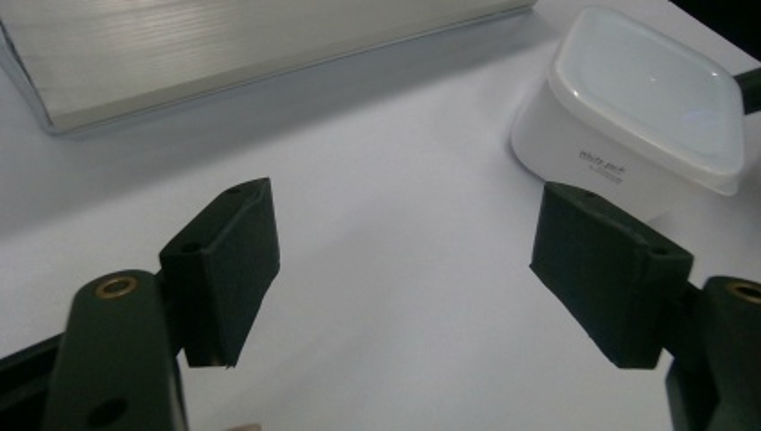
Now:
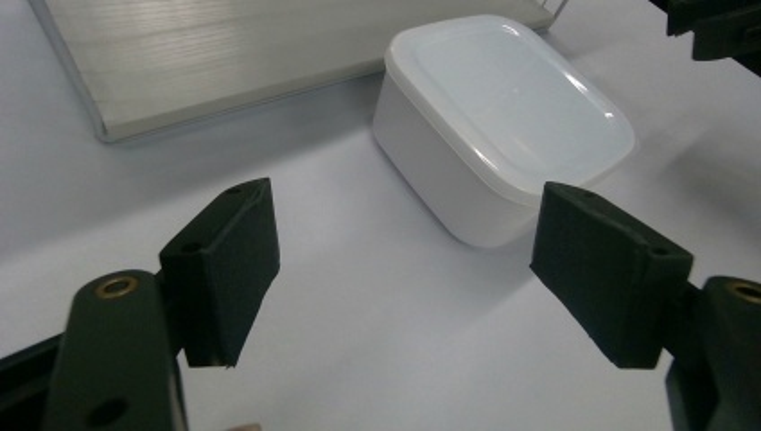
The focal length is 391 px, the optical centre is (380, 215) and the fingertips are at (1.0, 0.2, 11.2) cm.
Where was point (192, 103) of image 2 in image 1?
[149, 89]
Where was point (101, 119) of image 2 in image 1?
[44, 109]
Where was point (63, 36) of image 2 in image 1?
[3, 20]
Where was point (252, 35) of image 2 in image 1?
[217, 15]
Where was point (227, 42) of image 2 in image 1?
[189, 23]
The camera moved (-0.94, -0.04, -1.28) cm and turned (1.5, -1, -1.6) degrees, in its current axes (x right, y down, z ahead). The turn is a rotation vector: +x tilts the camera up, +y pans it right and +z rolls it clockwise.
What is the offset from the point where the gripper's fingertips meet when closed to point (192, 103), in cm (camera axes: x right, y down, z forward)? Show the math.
Match in image 1: (149, 89)
Lens distortion: small
With the camera's turn undone = (149, 89) rotated by (-1.5, 1, 1.6) degrees = (163, 95)
Shift in x = 163 − 192 = -29 px
Pixels from centre = 163 − 380 = -217 px
Depth = (focal length × move right − pixels from centre × move ahead) / shift = (391 × (-0.94) − (-217) × (-1.28)) / (-29) = (-367.54 − 277.76) / (-29) = -645.3 / (-29) = 22.3 cm
Right of the camera = (x − centre x) × depth / focal length = (192 − 380) × 22.3 / 391 = -10.7 cm
Down from the camera = (y − centre y) × depth / focal length = (103 − 215) × 22.3 / 391 = -6.4 cm
From the fingertips = (right, down, depth) − fingertips = (-10.7, -6.4, 22.3) − (1.0, 0.2, 11.2) = (-11.7, -6.6, 11.1) cm
Would closing now pinch that exact spot? no
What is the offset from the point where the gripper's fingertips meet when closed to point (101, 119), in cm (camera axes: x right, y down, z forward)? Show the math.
Match in image 1: (44, 109)
Lens distortion: small
With the camera's turn undone = (44, 109) rotated by (-1.5, 1, 1.6) degrees = (61, 112)
Shift in x = 61 − 101 = -40 px
Pixels from centre = 61 − 380 = -319 px
Depth = (focal length × move right − pixels from centre × move ahead) / shift = (391 × (-0.94) − (-319) × (-1.28)) / (-40) = (-367.54 − 408.32) / (-40) = -775.86 / (-40) = 19.4 cm
Right of the camera ≈ -14.0 cm
Down from the camera ≈ -4.8 cm
From the fingertips = (right, down, depth) − fingertips = (-14.0, -4.8, 19.4) − (1.0, 0.2, 11.2) = (-15.0, -5.0, 8.2) cm
Would closing now pinch that exact spot? no
